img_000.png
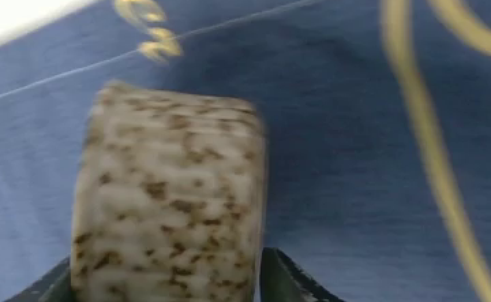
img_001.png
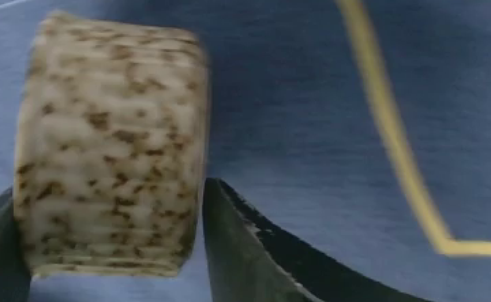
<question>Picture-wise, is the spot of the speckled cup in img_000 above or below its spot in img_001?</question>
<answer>below</answer>
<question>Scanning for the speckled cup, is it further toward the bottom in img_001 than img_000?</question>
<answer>no</answer>
